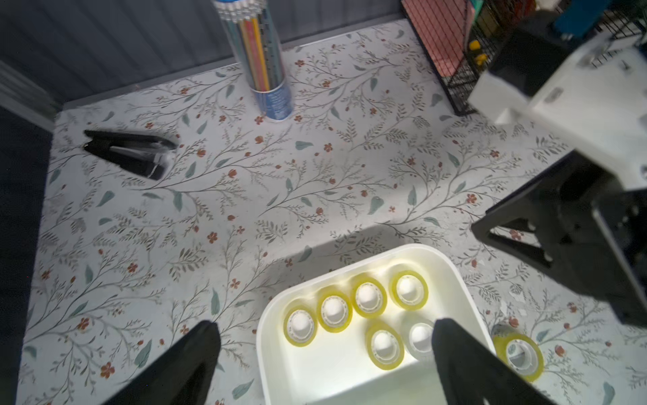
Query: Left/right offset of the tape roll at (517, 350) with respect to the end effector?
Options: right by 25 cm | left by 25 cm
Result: right by 25 cm
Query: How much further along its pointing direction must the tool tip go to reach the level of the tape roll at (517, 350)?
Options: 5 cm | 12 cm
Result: 12 cm
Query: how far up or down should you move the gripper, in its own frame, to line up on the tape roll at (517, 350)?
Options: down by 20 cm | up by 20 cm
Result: down by 20 cm
